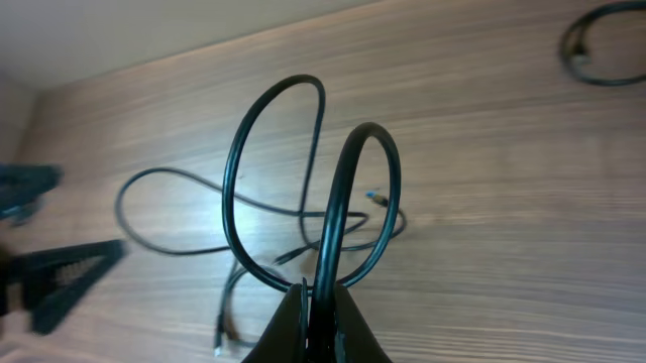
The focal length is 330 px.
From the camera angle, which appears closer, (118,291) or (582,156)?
(582,156)

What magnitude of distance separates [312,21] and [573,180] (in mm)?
473

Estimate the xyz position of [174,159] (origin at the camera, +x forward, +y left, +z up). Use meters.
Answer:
(0.599, 0.267, 0.038)

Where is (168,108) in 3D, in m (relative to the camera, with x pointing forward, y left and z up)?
(0.647, 0.301, 0.144)

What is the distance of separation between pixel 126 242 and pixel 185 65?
1.202 feet

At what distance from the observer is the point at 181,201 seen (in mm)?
564

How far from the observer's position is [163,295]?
517 mm

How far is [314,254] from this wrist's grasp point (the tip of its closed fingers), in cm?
36.6

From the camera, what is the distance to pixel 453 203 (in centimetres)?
41.5

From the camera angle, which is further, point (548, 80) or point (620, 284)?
point (548, 80)

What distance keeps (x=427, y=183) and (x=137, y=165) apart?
53.0 cm

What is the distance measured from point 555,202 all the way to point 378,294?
9.31 inches

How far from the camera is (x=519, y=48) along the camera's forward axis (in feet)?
1.467

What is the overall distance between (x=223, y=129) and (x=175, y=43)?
244 millimetres

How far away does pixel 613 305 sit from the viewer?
13.12 inches

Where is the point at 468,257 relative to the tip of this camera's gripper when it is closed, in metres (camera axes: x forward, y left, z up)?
(0.296, -0.179, -0.057)

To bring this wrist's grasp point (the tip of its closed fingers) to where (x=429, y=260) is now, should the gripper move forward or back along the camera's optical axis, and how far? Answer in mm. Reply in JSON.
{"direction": "forward", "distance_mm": 309}

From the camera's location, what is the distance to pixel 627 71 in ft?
1.297

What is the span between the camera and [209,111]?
607mm

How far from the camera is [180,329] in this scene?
48.9cm

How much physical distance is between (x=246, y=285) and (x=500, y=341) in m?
0.327

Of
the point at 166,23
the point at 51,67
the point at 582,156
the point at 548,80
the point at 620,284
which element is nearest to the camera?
the point at 620,284

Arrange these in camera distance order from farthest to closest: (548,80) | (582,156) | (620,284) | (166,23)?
(166,23)
(548,80)
(582,156)
(620,284)

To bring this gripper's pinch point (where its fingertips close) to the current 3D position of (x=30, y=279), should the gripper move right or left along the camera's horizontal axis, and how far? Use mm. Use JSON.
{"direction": "left", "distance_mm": 219}

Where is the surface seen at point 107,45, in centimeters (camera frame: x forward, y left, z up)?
(67.4, 44.1, 28.0)

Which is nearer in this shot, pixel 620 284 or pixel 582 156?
pixel 620 284

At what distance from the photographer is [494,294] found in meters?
0.370
